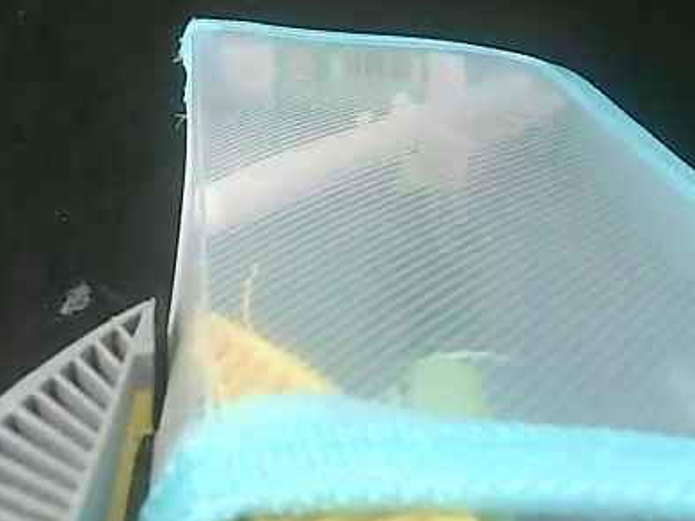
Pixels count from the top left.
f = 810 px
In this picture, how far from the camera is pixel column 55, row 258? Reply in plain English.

Pixel column 55, row 258 sits about 26.3 cm away.

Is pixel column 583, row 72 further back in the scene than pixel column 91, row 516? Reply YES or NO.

YES

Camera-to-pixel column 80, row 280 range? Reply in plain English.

About 26.4 cm from the camera.

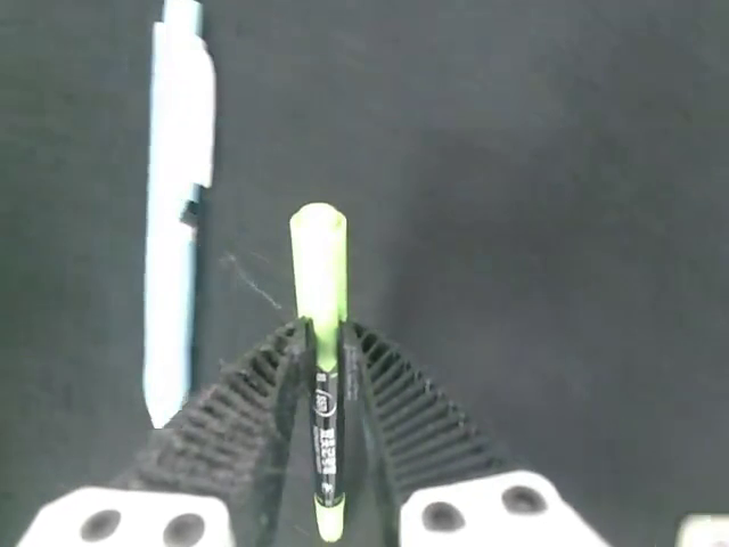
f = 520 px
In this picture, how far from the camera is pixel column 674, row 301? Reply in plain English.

Pixel column 674, row 301 sits about 20.7 cm away.

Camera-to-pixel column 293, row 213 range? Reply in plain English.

About 18.7 cm from the camera.

